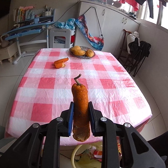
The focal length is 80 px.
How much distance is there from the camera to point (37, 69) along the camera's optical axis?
0.932 ft

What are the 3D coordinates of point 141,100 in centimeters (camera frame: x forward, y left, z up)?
(25.9, -23.3, -6.6)

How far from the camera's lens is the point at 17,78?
29.38 inches

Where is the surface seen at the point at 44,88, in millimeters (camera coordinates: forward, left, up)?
(229, 123, -14)

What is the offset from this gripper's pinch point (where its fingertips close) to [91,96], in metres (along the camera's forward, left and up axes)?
(0.112, -0.030, -0.005)

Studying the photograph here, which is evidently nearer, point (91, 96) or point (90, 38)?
point (91, 96)

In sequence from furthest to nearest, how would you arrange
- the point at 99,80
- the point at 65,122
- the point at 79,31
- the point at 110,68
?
the point at 79,31, the point at 110,68, the point at 99,80, the point at 65,122

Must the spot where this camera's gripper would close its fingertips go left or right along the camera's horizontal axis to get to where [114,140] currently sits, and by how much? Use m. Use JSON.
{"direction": "right", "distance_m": 0.032}

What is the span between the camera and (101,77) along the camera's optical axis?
32.0 cm

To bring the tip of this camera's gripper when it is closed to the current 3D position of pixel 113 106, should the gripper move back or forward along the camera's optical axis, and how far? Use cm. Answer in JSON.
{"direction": "forward", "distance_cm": 9.6}

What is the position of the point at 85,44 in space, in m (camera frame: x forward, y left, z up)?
(1.201, -0.024, 0.658)

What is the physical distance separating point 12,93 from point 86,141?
88.9 centimetres

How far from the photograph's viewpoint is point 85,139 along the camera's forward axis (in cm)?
9.0

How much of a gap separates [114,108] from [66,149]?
46.7 centimetres

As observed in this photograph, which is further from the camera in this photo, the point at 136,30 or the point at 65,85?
the point at 136,30

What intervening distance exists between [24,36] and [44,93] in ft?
5.007

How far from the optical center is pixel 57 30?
91.9 centimetres

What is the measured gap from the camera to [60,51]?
0.417 meters

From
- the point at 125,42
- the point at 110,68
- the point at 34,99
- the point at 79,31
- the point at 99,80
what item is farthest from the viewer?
the point at 125,42

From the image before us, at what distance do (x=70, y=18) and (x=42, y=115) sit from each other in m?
1.458

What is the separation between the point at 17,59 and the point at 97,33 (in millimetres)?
1414

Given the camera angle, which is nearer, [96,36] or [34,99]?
[34,99]

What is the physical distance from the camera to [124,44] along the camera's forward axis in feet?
4.086

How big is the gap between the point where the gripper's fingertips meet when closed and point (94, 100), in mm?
113

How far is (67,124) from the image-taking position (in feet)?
0.240

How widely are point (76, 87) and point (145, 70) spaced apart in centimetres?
151.4

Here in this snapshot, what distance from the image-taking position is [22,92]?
0.195 meters
